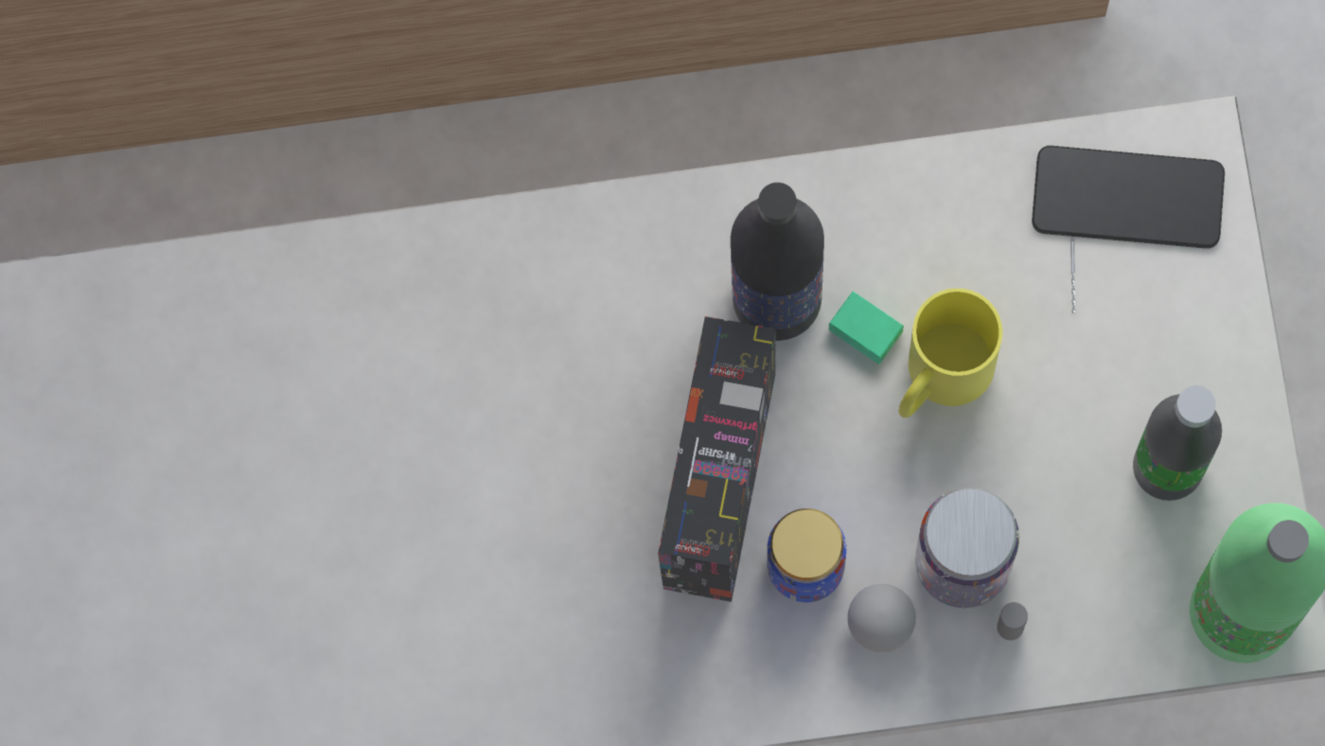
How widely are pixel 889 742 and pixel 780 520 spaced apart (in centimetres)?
94.0

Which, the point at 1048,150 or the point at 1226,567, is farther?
the point at 1048,150

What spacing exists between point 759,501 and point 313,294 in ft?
1.378

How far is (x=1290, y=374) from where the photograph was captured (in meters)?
4.251

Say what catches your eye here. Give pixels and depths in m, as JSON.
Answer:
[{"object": "ball", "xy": [881, 617], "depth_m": 3.296}]

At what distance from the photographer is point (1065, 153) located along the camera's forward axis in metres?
3.433

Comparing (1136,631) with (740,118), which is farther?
(740,118)

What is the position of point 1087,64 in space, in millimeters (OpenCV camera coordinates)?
(458, -332, 4336)

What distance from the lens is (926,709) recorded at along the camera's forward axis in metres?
3.334

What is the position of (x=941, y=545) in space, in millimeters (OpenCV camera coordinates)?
(224, 139, 3236)

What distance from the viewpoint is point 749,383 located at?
10.624ft

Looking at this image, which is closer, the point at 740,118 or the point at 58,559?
the point at 58,559

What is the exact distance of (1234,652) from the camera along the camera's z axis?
3296mm

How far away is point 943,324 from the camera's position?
11.171ft

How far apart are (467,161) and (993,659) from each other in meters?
1.194

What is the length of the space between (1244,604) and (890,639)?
325 millimetres

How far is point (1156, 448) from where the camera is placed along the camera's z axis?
3.236m

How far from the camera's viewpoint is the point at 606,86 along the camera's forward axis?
4.345 meters
